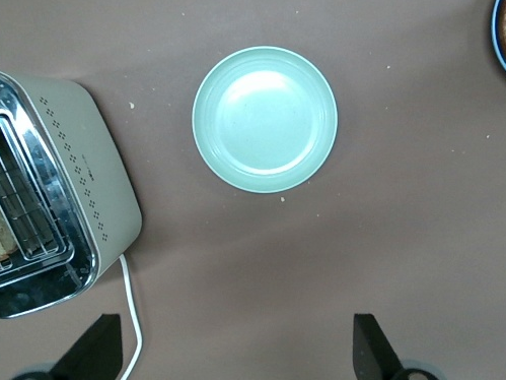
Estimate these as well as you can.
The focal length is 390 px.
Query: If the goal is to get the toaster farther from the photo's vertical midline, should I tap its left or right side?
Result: Right.
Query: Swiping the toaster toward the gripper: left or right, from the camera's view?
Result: Right.
